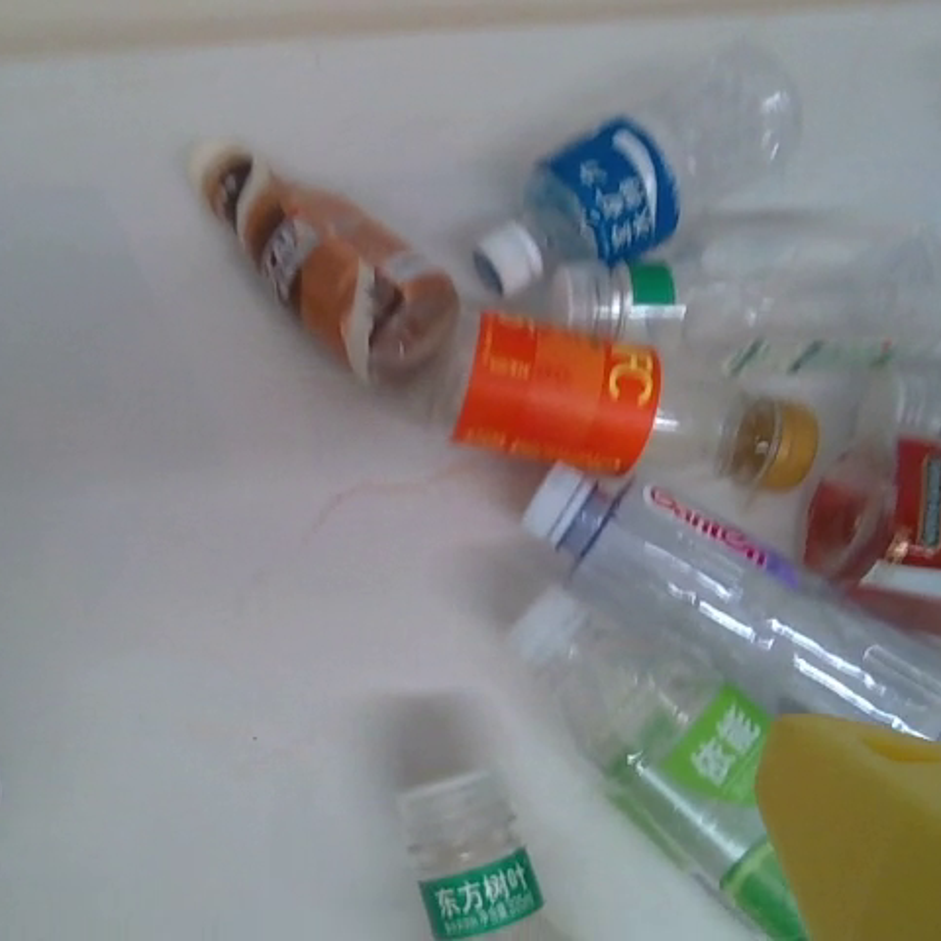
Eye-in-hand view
Is it untrue that the brown bottle at (340, 285) is not left of the orange-labelled bottle at (555, 393)?
yes

If someone said the orange-labelled bottle at (555, 393) is to the right of the brown bottle at (340, 285) in this photo, would they be right?
yes

